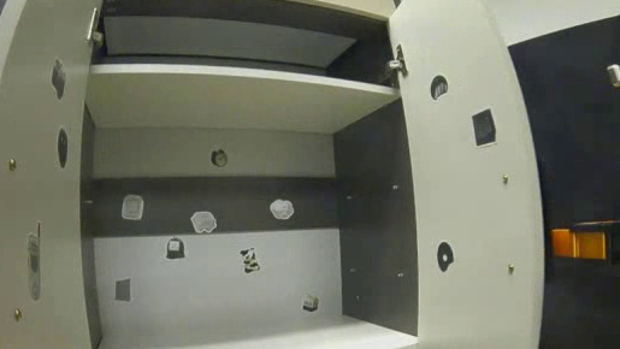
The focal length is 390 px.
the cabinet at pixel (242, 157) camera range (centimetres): 74.4
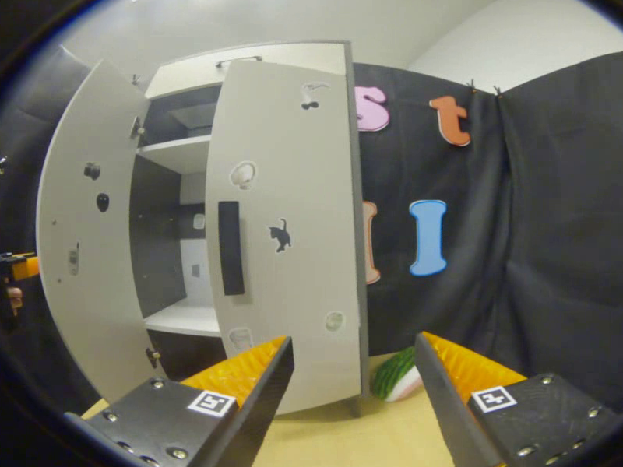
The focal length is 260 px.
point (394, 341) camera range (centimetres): 84.8
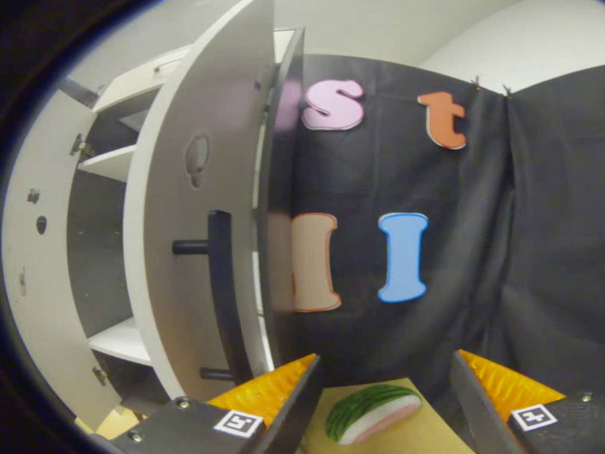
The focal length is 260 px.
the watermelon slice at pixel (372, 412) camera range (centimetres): 44.2
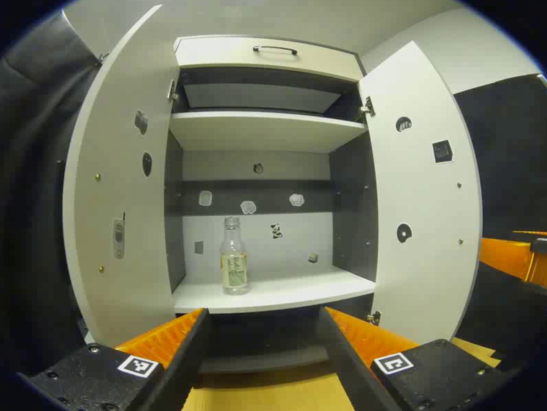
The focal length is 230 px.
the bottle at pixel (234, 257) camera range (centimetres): 45.7
